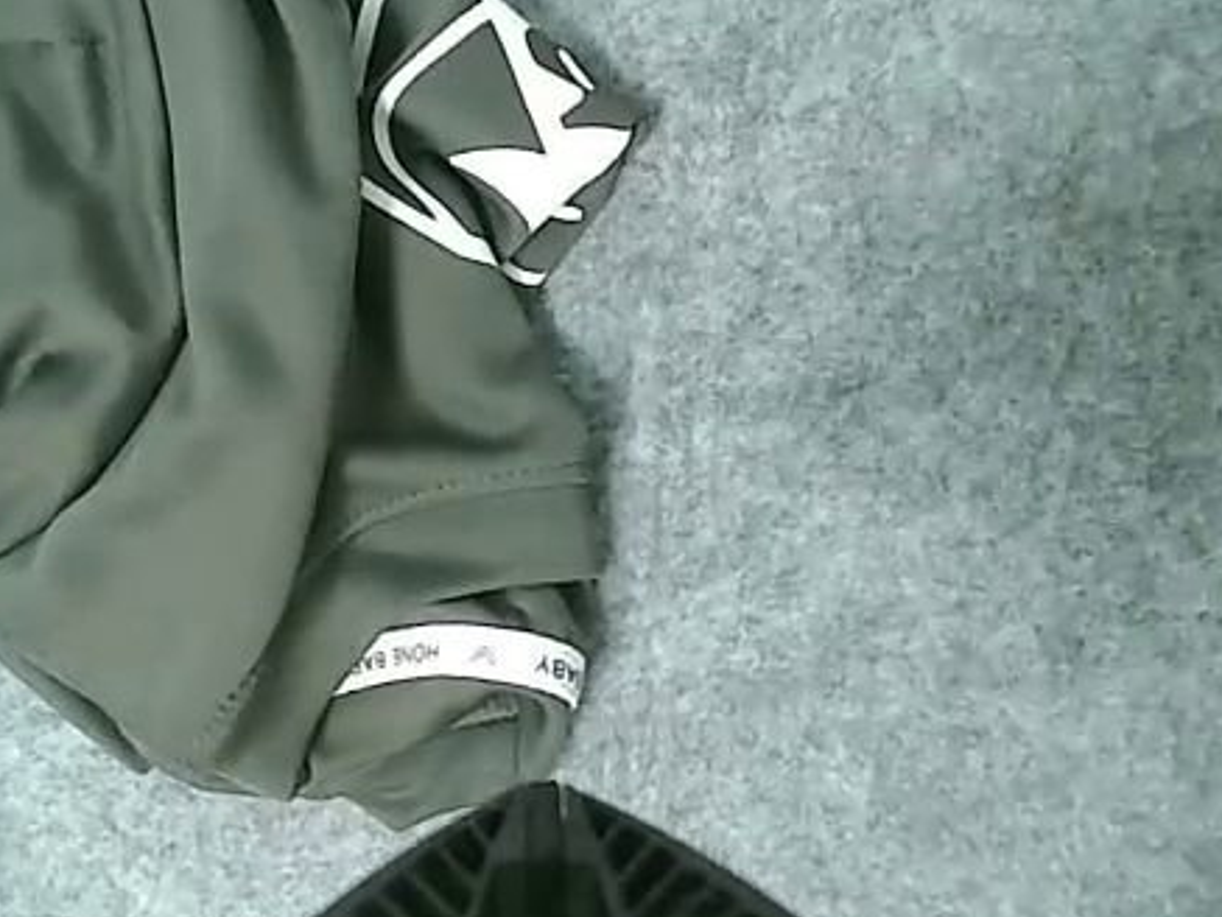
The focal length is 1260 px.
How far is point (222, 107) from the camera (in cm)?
20.7
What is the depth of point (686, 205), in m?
0.239
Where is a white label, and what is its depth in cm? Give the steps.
Location: (493, 655)
Edge pixels: (360, 657), (584, 668)
Apparent size = sqrt((584 - 360)^2 + (668 - 657)^2) = 224 px
Real size ≈ 4.4 cm
Distance from the camera = focal length * real size / apparent size = 1260 * 4.4 / 224 = 24.8 cm
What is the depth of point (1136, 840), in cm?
24.0
